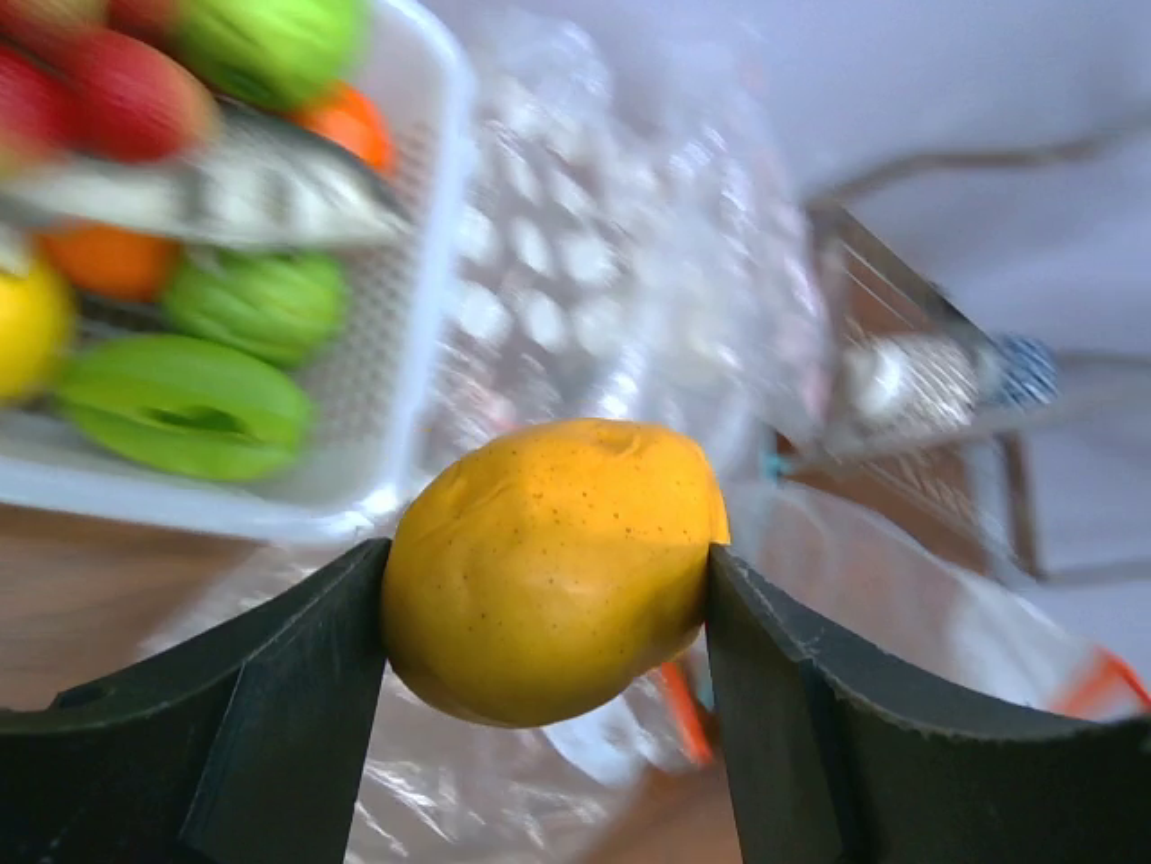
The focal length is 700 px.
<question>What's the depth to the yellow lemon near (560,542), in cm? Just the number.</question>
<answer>11.6</answer>
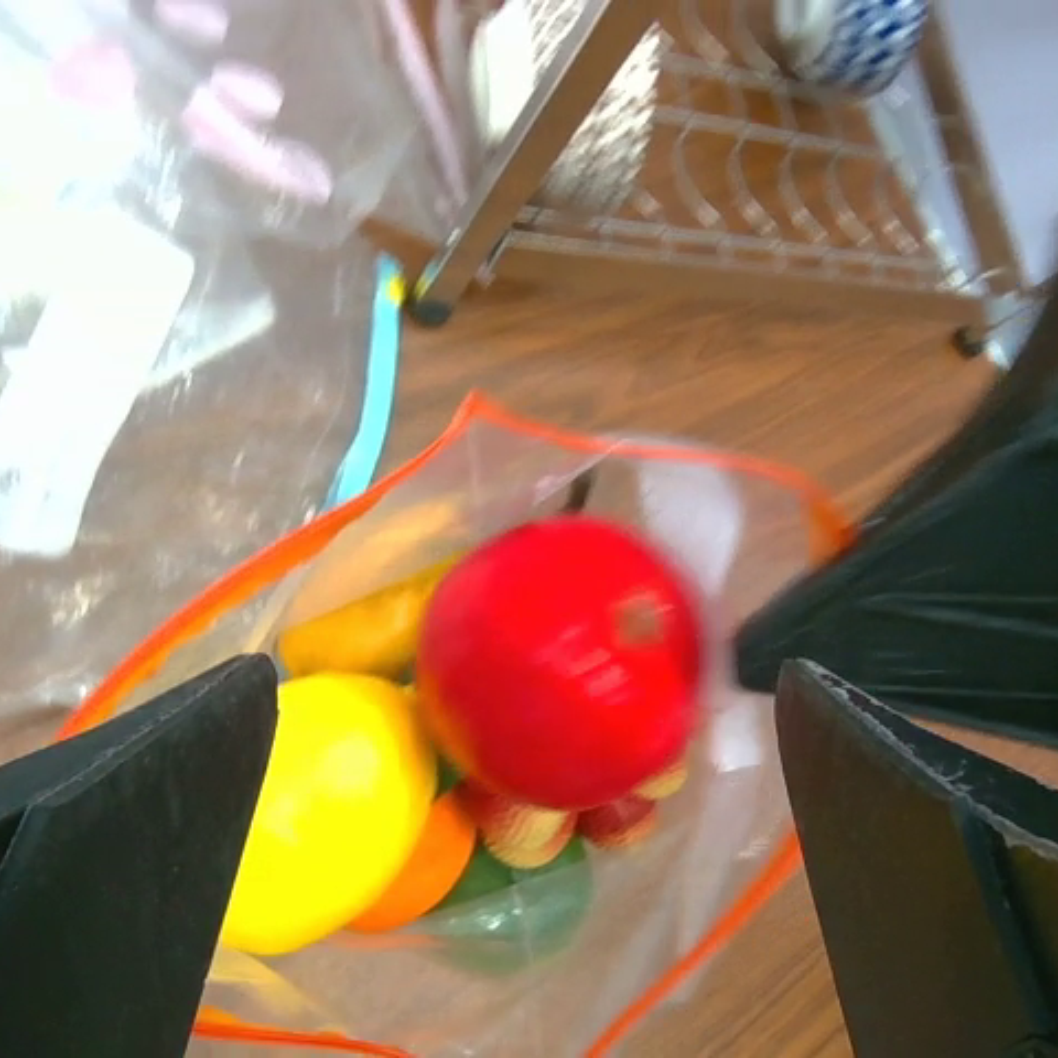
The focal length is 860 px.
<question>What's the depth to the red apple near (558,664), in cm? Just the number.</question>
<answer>20.2</answer>
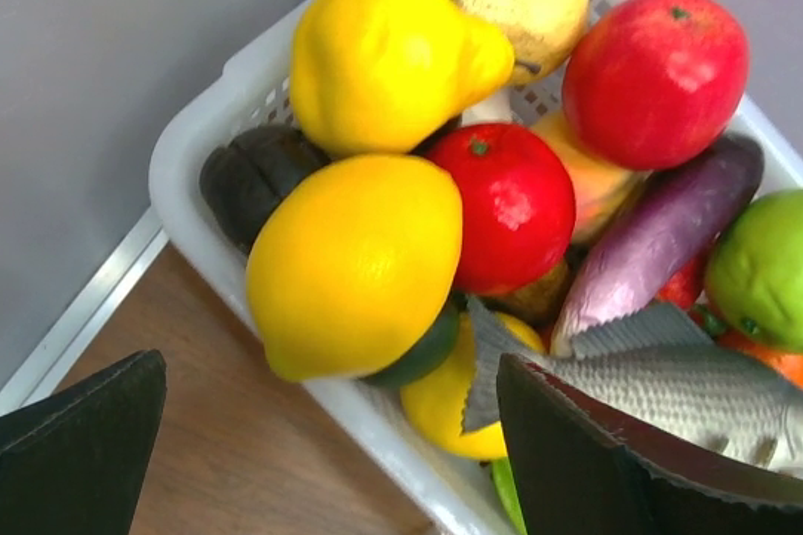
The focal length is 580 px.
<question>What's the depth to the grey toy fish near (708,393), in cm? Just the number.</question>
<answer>25.1</answer>
